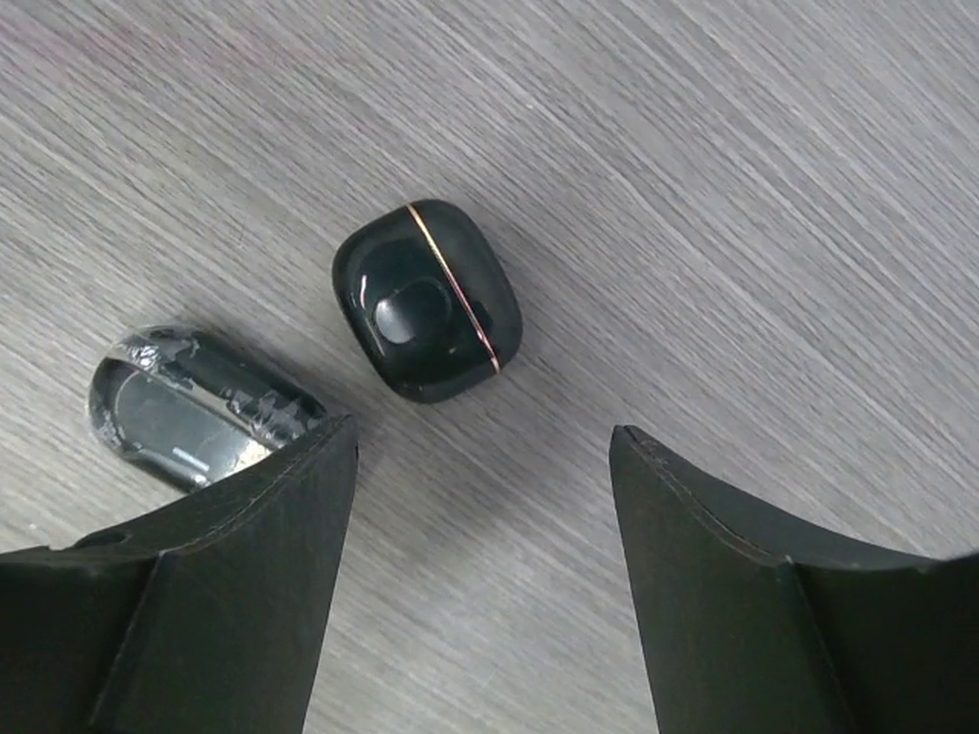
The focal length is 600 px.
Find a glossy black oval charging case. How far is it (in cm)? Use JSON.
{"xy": [426, 298], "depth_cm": 16.0}
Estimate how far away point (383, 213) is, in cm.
17.8
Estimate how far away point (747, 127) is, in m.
0.195
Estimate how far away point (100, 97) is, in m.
0.163
